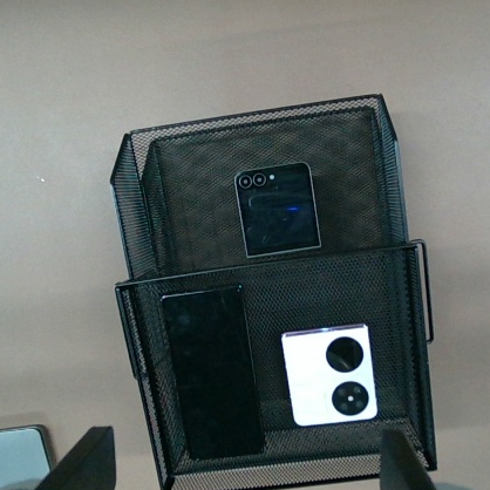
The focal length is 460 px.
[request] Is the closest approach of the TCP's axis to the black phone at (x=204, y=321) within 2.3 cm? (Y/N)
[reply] N.
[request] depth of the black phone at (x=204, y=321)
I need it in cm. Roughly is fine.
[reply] 40 cm.
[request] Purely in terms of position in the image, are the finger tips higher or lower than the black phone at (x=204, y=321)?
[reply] Lower.
